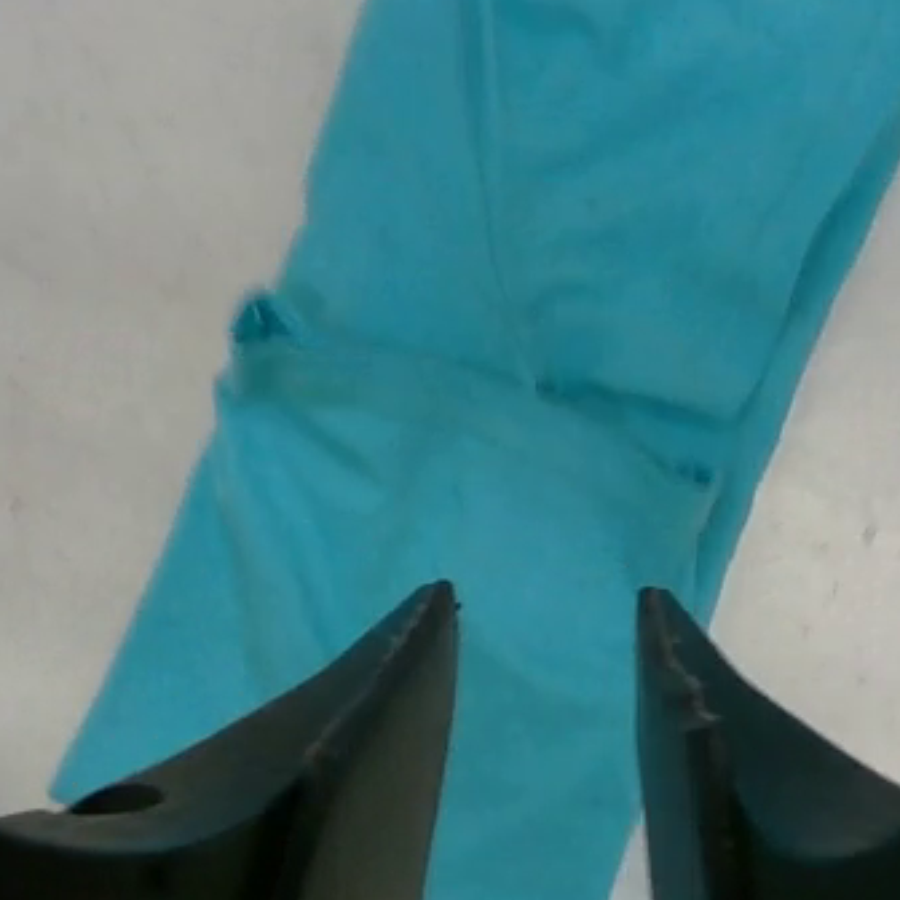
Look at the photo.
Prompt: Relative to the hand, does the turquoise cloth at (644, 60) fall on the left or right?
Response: That's right.

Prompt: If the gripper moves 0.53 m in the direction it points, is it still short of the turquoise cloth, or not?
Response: no

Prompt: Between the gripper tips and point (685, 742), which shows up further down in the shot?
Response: In the shot, point (685, 742) appears further down.

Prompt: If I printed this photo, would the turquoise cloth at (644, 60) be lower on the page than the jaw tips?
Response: No.

